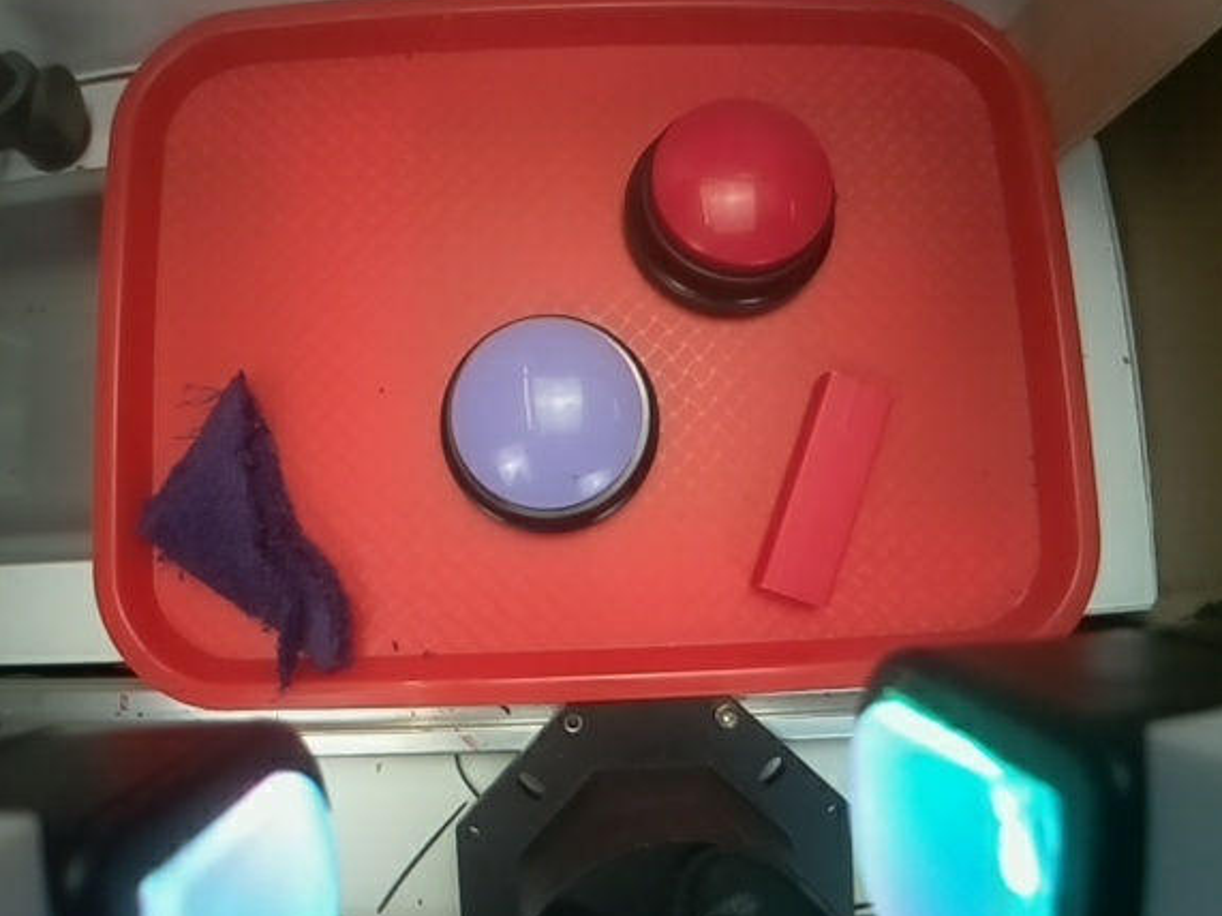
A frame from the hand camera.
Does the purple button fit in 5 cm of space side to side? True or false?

false

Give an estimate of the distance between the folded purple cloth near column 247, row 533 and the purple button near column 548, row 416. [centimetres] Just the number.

12.3

